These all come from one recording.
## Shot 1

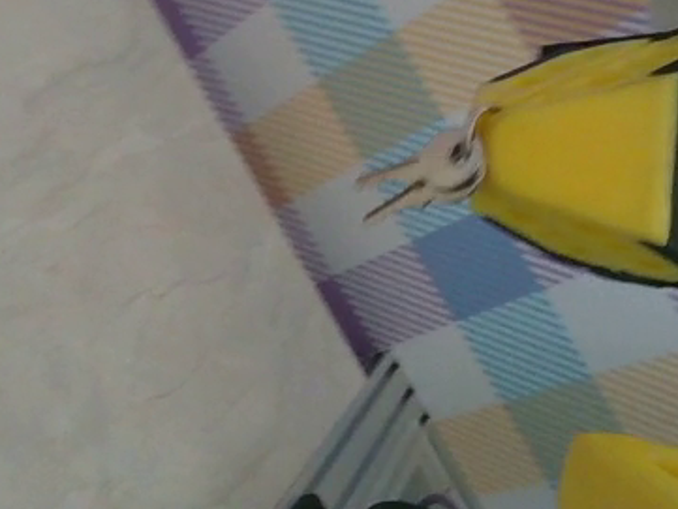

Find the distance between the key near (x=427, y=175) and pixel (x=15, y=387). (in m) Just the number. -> 0.331
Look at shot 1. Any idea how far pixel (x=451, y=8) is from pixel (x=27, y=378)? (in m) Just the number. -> 0.446
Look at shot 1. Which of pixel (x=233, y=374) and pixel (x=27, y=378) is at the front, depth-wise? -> pixel (x=27, y=378)
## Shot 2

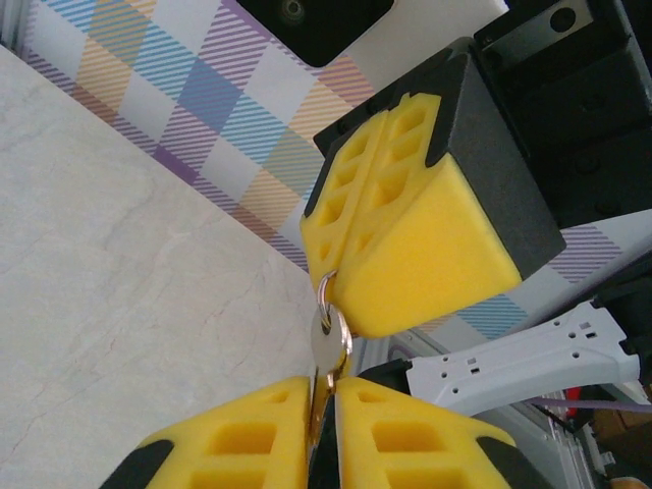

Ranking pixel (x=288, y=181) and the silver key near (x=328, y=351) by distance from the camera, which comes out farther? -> pixel (x=288, y=181)
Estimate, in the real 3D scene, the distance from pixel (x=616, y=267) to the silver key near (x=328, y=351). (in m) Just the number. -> 0.715
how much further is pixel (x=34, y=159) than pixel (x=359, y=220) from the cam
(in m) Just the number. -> 0.425
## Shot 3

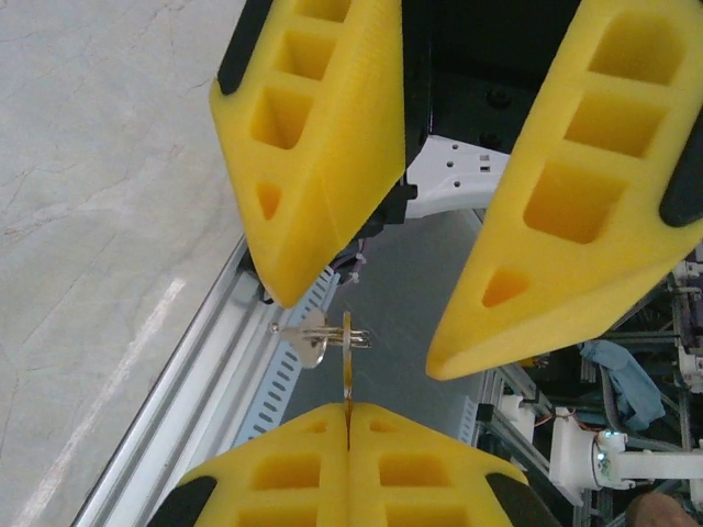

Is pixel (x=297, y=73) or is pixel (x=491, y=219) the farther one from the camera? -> pixel (x=297, y=73)
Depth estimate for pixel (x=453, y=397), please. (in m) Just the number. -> 0.665
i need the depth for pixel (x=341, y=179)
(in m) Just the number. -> 0.083
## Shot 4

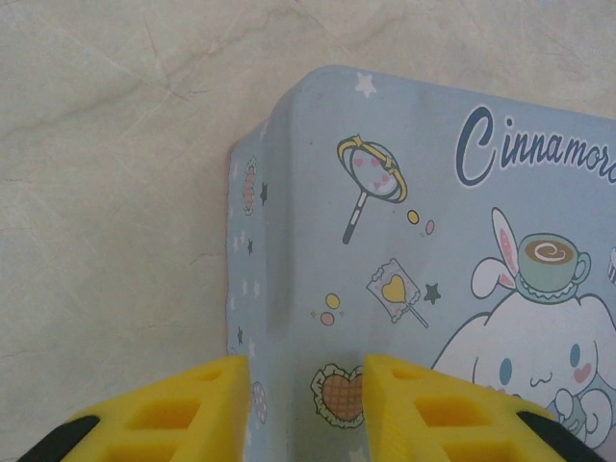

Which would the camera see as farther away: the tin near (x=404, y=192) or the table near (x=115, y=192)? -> table
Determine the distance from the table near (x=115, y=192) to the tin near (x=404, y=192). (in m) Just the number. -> 0.102
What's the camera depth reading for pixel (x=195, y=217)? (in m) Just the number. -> 0.148
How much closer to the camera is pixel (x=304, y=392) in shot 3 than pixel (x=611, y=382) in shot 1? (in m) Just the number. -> 0.238
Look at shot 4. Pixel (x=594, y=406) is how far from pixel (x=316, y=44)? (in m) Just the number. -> 0.178
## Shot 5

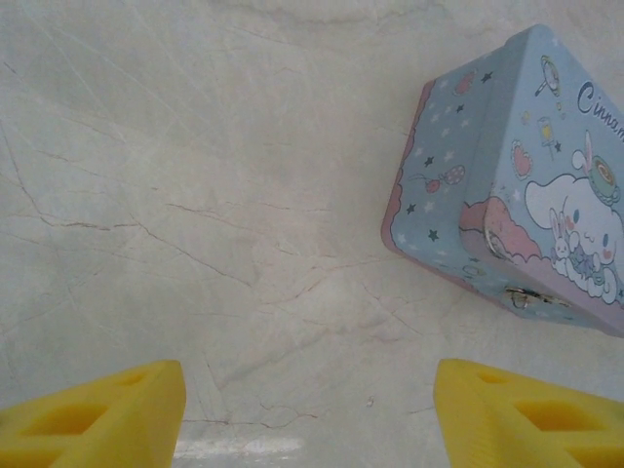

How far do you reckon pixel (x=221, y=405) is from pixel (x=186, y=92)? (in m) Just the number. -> 0.151
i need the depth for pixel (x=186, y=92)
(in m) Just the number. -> 0.181
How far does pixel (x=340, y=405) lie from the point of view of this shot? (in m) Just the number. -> 0.218
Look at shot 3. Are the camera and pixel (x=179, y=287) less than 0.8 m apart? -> yes
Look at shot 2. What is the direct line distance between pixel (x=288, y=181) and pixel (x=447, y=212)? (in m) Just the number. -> 0.624
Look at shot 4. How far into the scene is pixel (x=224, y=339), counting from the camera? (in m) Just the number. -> 0.154
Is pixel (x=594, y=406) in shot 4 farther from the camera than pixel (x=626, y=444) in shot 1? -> yes
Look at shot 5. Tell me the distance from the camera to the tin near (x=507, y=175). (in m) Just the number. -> 0.178
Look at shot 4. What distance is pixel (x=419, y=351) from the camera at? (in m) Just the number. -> 0.099
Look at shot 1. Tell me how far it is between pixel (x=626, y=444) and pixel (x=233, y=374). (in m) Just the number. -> 0.487
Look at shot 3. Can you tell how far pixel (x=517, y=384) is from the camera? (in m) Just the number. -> 0.805
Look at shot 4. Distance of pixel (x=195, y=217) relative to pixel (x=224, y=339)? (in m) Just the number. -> 0.051
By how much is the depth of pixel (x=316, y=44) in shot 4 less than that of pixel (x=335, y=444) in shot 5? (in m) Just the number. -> 0.046
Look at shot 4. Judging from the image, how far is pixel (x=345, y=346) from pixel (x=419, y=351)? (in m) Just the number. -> 0.023
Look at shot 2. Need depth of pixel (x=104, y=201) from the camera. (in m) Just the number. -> 0.539
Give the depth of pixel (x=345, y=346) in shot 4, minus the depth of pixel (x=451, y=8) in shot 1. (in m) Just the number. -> -0.536
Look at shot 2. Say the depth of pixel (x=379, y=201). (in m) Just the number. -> 0.093
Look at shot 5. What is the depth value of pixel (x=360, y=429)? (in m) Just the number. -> 0.223
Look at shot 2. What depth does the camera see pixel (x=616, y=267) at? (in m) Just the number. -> 0.625
